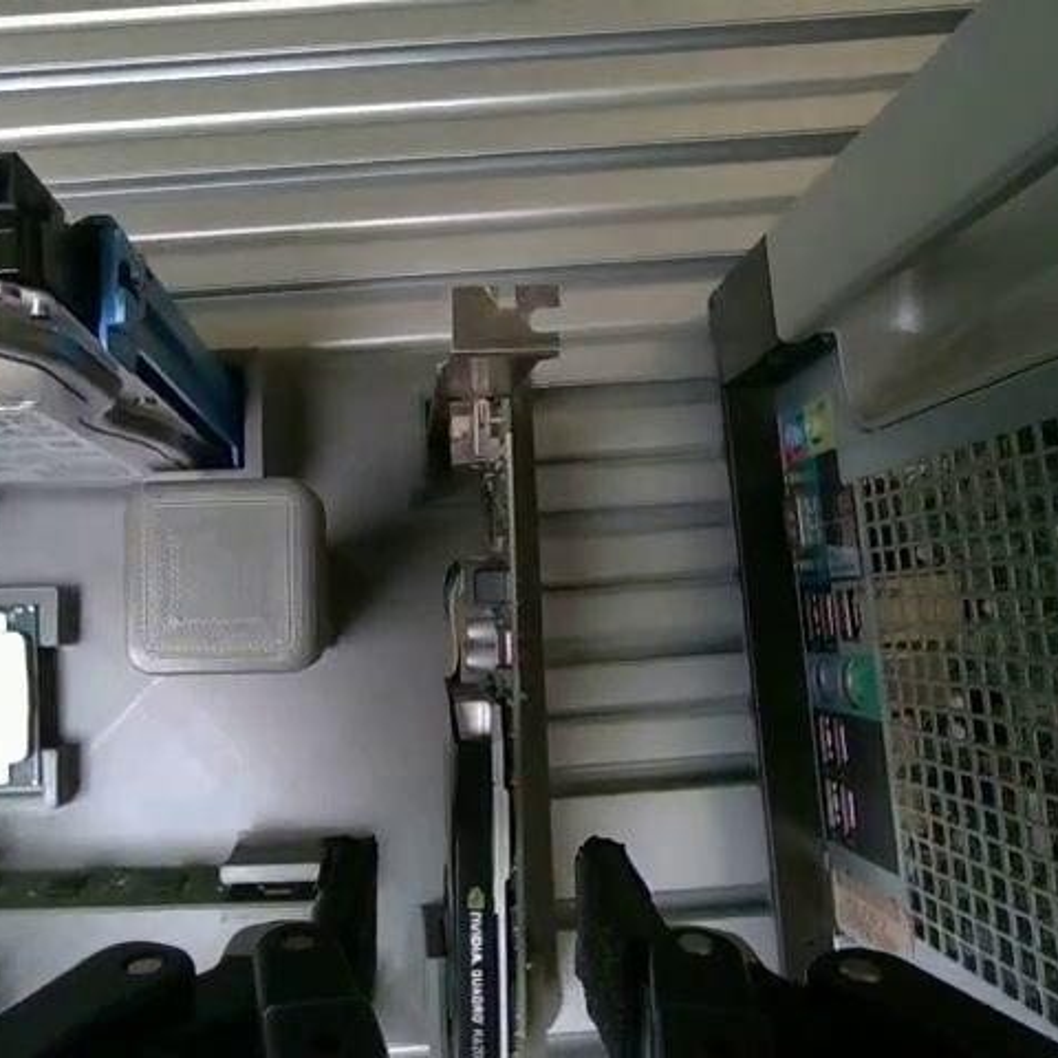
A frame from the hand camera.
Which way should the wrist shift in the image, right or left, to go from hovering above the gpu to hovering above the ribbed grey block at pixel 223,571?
left
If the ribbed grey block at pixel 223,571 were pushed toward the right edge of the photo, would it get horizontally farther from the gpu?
no
